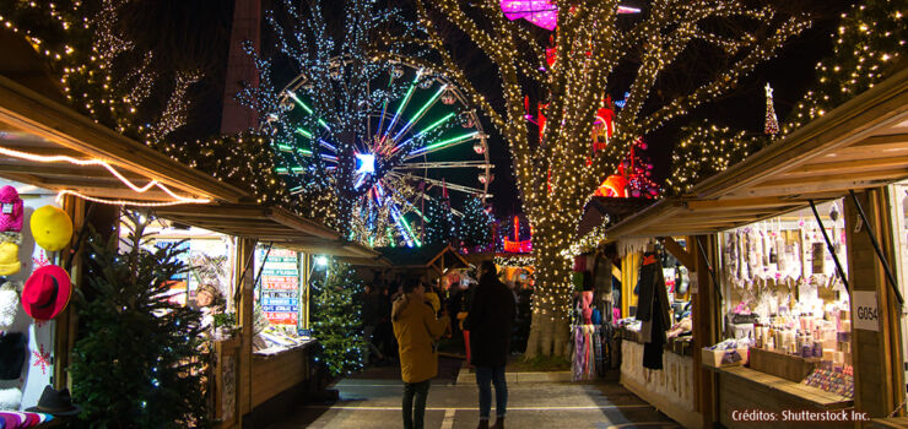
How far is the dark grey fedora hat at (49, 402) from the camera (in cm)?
456.2
